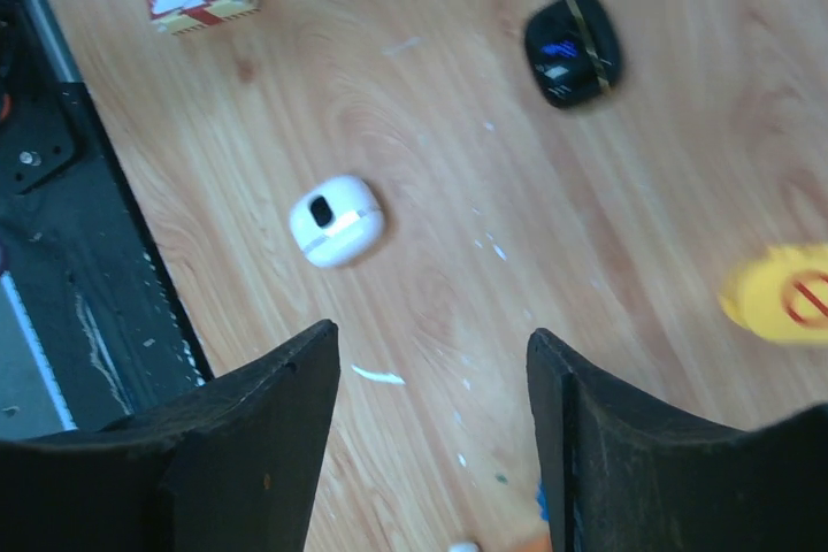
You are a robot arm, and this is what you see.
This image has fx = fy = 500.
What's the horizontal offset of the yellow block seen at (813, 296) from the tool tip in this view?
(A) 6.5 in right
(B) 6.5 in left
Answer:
(A)
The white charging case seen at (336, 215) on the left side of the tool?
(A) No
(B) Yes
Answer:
(B)
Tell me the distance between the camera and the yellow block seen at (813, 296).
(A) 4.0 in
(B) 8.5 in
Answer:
(B)
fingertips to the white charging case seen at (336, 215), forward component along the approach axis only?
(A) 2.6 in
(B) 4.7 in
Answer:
(B)
